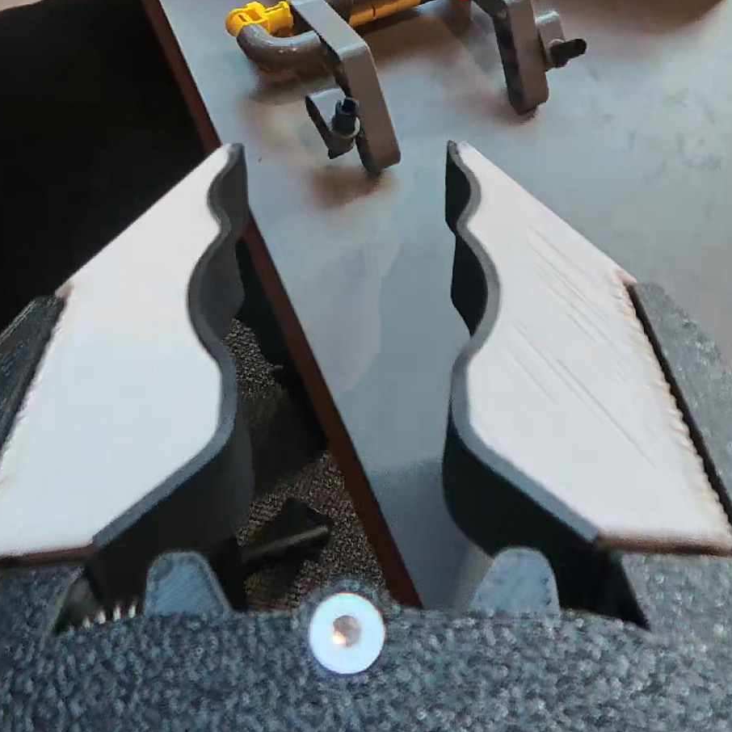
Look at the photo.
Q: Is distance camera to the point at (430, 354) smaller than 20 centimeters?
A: yes
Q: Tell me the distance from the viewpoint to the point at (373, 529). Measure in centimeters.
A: about 14 centimeters
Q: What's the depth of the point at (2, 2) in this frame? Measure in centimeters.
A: about 93 centimeters
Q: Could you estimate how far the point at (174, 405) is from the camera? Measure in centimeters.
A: about 8 centimeters
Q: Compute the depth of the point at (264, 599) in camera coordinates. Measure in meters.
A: about 0.78 meters
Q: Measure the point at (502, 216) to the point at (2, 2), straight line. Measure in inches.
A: about 46 inches
